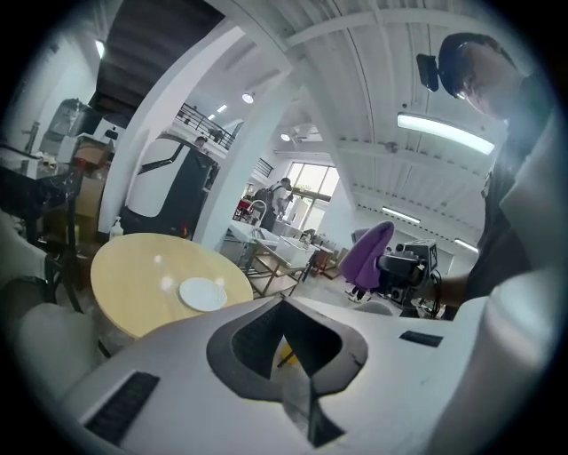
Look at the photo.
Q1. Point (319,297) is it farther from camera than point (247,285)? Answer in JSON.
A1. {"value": true}

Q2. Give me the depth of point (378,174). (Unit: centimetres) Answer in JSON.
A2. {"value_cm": 250.4}

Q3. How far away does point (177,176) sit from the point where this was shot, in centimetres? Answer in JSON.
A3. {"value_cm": 99.4}

